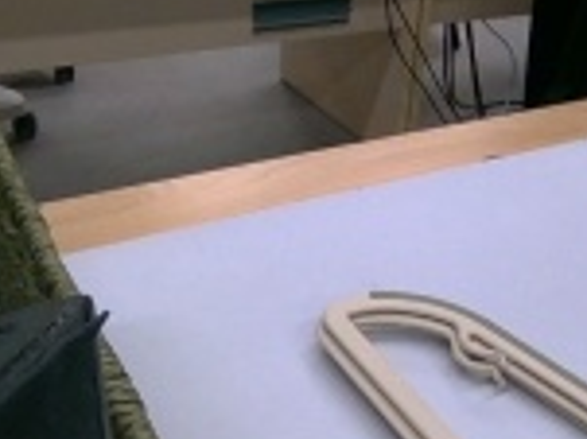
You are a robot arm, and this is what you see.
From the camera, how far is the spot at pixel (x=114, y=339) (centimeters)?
Approximately 40.5cm.
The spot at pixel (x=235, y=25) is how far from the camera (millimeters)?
Approximately 1635mm.
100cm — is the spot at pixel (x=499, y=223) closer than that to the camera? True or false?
True.
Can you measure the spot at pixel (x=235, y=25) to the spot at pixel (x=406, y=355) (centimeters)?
Approximately 131.8cm.
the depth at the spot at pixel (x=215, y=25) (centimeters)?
Approximately 161.6cm.
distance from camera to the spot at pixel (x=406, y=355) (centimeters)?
Approximately 39.7cm.
